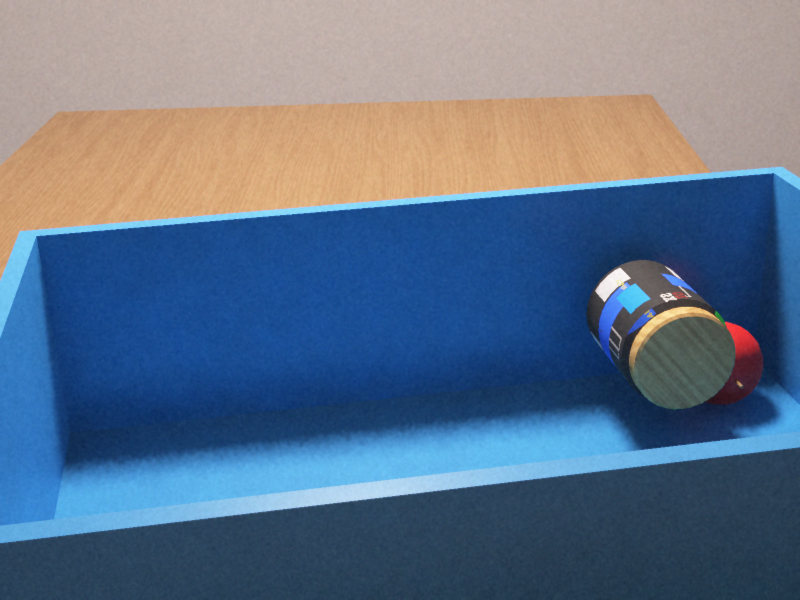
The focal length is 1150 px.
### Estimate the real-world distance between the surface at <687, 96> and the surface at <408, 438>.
271.2 cm

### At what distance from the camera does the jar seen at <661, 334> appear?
80.4 cm

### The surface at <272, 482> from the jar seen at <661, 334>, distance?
29.8 cm

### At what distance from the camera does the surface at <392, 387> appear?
93.8 cm

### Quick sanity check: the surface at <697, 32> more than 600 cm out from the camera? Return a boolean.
false

